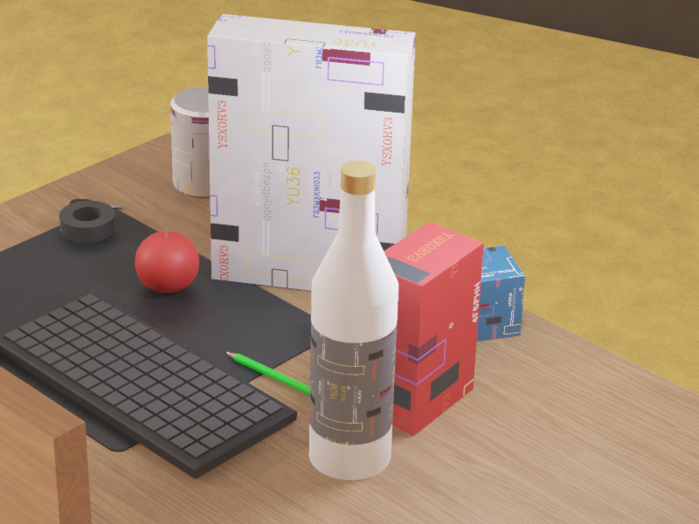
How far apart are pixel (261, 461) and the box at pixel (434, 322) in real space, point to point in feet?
0.7
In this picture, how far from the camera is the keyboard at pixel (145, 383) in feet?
5.8
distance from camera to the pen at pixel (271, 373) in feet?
5.9
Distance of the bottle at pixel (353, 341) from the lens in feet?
5.2
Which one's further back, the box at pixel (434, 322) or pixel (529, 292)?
pixel (529, 292)
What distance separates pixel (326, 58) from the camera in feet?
5.9
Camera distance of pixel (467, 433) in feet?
5.7
